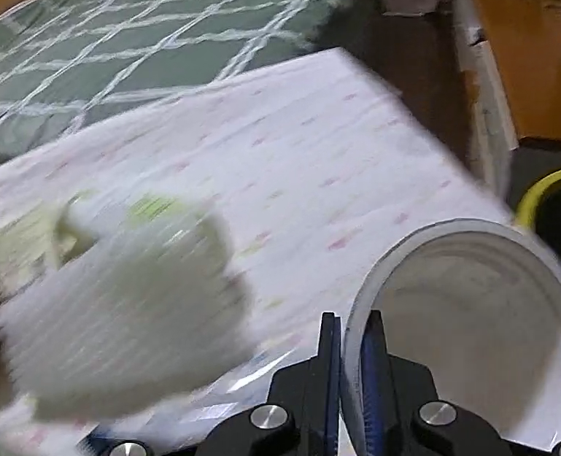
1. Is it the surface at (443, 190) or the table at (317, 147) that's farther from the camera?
The table at (317, 147)
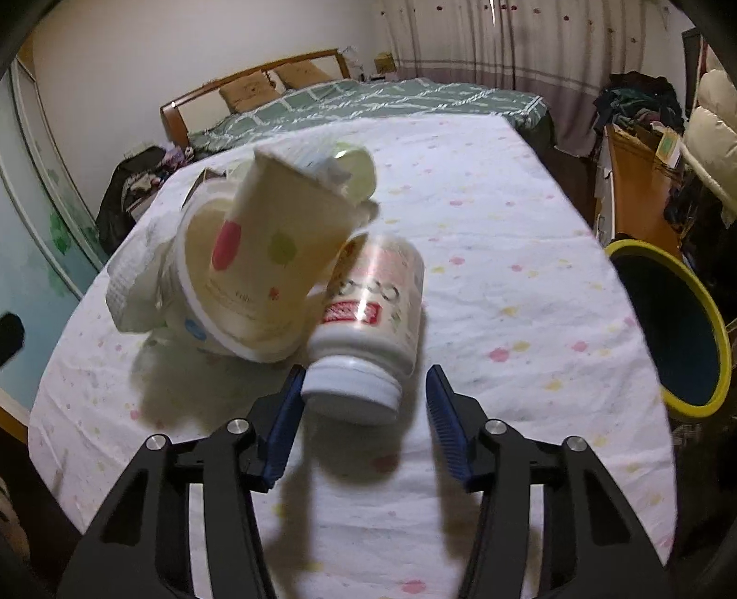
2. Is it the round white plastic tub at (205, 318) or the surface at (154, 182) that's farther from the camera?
The surface at (154, 182)
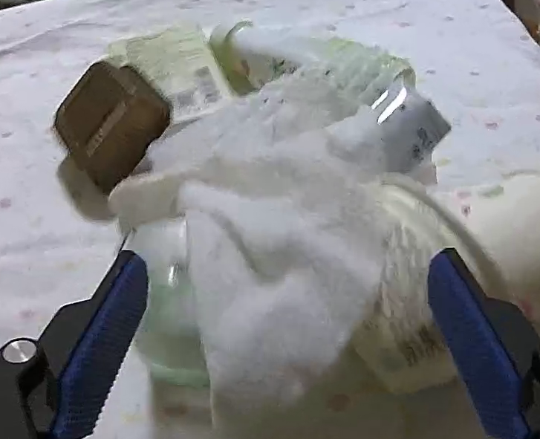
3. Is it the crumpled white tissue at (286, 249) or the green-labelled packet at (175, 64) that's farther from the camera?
The green-labelled packet
